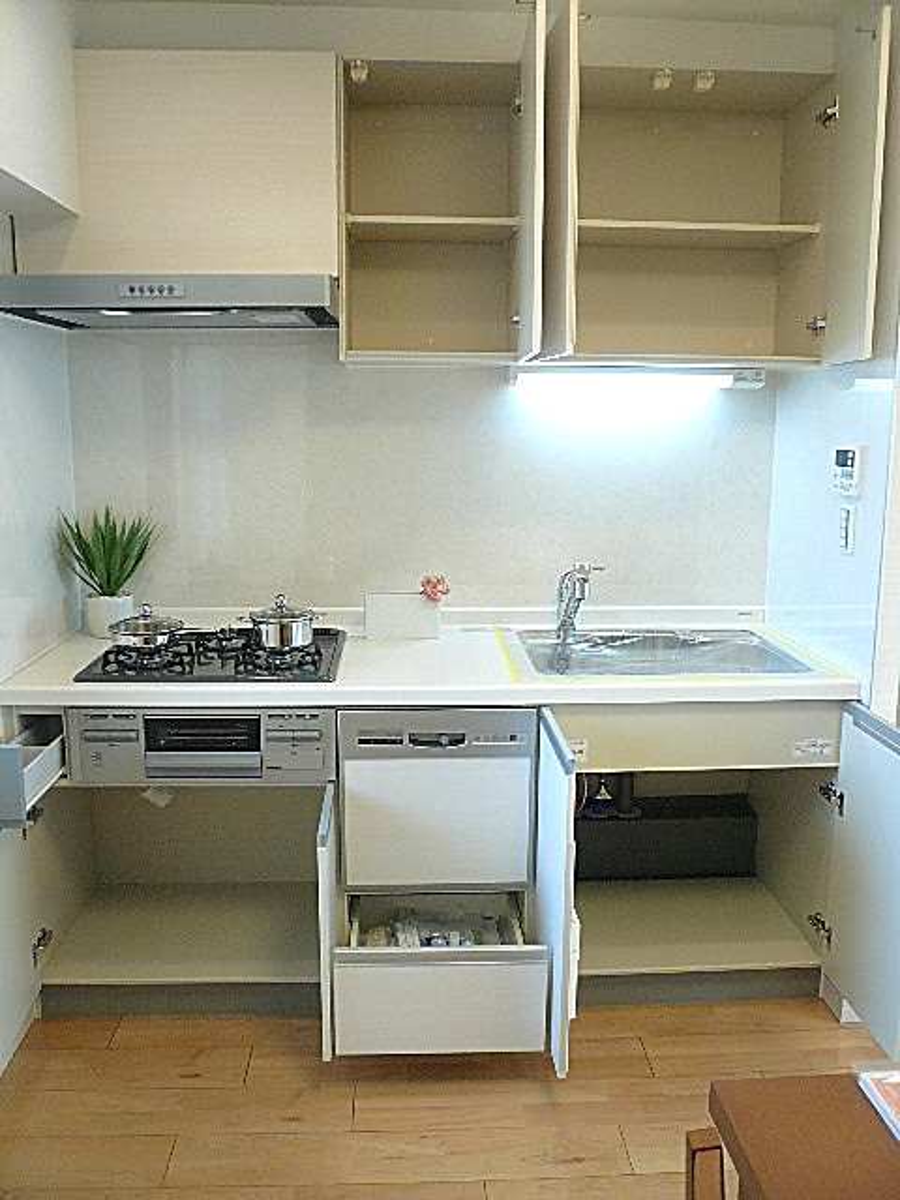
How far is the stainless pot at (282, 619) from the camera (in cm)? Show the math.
Endpoints: (249, 616), (315, 616)
True size ≈ 16.3 cm
Size in the image = 315 − 249 = 66 px
Focal length ≈ 970 px
Distance from the camera = focal length × true size ÷ size in the image = 970 × 16.3 ÷ 66 = 239.6 cm
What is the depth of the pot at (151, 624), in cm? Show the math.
Endpoints: (117, 648), (170, 616)
True size ≈ 15.0 cm
Size in the image = √((170 − 117)² + (648 − 616)²) = 62 px
Distance from the camera = focal length × true size ÷ size in the image = 970 × 15.0 ÷ 62 = 234.7 cm
